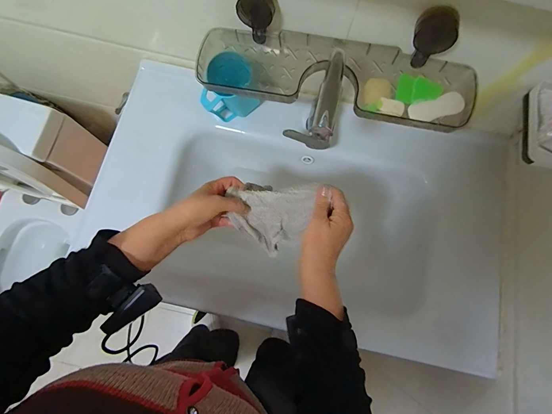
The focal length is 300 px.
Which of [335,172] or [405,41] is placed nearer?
[405,41]

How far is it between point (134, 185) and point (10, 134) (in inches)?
15.80

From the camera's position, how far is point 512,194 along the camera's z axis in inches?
23.73

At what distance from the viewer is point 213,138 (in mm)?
637

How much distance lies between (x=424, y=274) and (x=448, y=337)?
117 millimetres

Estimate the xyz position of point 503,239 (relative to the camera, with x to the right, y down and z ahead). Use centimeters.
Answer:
(44.7, 6.4, 59.3)

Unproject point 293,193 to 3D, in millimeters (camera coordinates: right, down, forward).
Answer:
(26, -20, 442)

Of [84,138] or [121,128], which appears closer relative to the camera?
[121,128]

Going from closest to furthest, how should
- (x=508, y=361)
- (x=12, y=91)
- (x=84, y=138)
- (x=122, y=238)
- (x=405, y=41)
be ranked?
(x=122, y=238) → (x=405, y=41) → (x=508, y=361) → (x=84, y=138) → (x=12, y=91)

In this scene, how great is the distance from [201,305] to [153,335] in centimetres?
93.3

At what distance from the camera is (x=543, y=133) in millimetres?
462

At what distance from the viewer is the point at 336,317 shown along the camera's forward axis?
1.175ft

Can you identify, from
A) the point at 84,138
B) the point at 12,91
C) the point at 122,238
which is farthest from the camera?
the point at 12,91

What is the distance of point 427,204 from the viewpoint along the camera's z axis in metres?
0.631

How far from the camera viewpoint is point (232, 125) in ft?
2.084

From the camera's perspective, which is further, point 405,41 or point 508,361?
point 508,361

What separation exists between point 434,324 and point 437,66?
1.494 feet

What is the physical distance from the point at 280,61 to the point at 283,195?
24.7cm

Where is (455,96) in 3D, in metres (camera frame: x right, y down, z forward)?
(0.283, -0.175, 0.477)

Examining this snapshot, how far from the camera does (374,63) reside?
0.501 metres

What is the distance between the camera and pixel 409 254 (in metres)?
0.622

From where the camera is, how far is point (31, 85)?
0.955 meters

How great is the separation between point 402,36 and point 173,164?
1.580 ft
